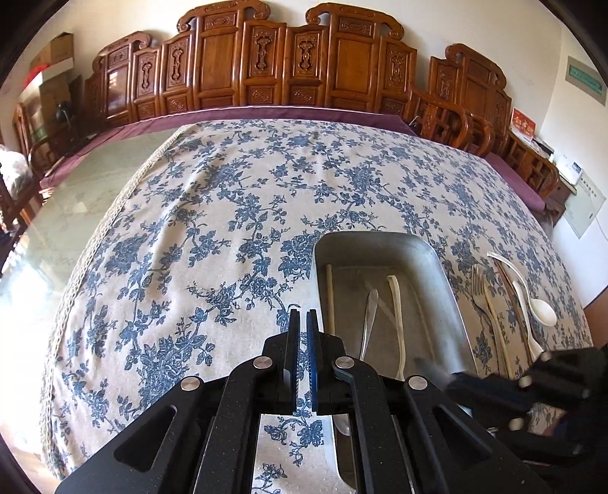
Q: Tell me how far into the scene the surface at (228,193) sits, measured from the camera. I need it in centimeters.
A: 31.4 centimeters.
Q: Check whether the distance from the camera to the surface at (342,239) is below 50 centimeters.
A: Yes.
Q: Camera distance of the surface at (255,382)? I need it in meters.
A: 0.069 meters.
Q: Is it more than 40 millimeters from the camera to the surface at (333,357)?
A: Yes.
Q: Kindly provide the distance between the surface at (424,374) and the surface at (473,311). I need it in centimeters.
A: 11.3 centimeters.
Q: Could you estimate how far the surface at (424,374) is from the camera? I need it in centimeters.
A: 17.9 centimeters.
